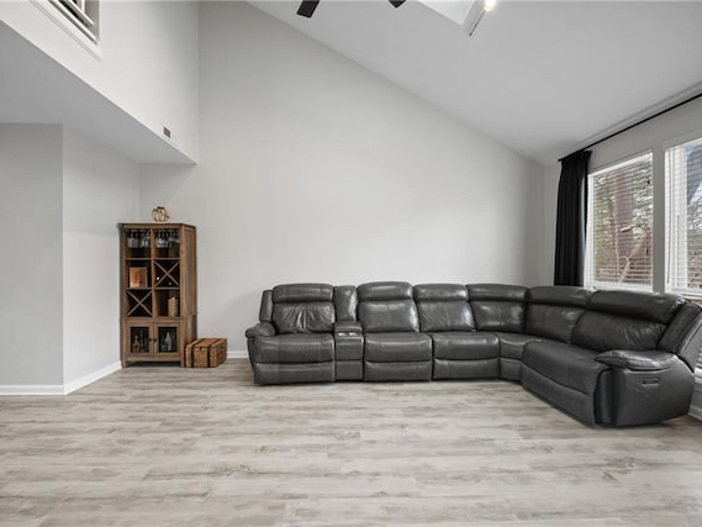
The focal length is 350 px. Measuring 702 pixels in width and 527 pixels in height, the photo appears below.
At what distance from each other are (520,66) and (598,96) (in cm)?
82

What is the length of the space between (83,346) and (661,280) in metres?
5.79

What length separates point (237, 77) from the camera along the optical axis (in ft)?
15.4

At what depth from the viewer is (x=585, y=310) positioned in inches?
150

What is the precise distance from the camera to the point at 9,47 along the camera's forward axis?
79.5 inches

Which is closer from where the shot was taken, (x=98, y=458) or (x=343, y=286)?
(x=98, y=458)

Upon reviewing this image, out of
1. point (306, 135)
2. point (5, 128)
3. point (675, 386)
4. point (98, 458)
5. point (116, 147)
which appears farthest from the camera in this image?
point (306, 135)

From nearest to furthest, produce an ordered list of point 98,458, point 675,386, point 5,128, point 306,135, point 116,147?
point 98,458, point 675,386, point 5,128, point 116,147, point 306,135

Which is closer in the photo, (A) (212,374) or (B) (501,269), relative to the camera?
(A) (212,374)

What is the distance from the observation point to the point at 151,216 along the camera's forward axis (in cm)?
461

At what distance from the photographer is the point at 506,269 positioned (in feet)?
16.5

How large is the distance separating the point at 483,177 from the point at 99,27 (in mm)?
4527

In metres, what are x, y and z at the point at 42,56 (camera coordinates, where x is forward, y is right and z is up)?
(2.12, -1.94, 1.30)

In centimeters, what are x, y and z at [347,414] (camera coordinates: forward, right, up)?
(296, -4, -128)

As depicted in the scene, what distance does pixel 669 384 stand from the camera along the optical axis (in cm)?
272

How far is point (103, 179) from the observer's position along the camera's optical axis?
12.7ft

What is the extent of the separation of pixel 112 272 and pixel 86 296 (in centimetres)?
53

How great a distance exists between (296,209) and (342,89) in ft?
5.79

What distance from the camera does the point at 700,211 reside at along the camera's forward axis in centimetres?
308

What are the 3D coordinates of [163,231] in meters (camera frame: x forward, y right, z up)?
(4.39, -2.41, 0.41)

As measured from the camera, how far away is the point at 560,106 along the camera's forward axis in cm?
384

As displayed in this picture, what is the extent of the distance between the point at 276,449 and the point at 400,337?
190 cm

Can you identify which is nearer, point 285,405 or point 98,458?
point 98,458
